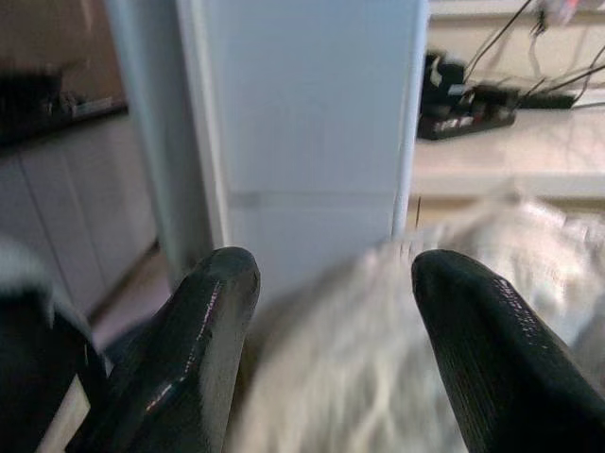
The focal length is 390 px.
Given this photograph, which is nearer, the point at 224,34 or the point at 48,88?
the point at 224,34

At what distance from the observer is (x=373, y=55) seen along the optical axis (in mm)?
229

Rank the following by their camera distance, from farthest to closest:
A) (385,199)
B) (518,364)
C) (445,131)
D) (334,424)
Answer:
(445,131)
(385,199)
(334,424)
(518,364)

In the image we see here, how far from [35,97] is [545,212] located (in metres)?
1.048

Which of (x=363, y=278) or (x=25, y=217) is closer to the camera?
(x=363, y=278)

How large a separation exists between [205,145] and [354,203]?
0.358 ft

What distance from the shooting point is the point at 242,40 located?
0.729 ft

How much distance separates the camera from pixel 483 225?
0.755 feet

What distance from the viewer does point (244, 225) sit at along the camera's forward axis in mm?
278

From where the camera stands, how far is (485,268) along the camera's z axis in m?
0.082

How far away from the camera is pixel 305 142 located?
254 mm

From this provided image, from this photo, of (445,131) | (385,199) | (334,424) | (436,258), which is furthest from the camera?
(445,131)

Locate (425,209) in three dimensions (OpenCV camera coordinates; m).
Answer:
(0.179, -0.025, 0.568)

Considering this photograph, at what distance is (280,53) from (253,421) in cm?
21.0

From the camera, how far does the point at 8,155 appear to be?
0.793 meters

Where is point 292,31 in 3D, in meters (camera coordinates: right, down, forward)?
(-0.007, -0.115, 0.222)

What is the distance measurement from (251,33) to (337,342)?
18.2cm

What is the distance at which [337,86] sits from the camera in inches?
9.34

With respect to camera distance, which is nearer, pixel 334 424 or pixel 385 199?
pixel 334 424

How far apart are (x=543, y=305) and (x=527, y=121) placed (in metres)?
0.787

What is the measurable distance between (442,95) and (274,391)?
87.8 cm

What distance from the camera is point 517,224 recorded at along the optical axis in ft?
0.722

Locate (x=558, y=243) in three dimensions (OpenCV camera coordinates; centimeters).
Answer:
(14.2, 1.0, 21.3)
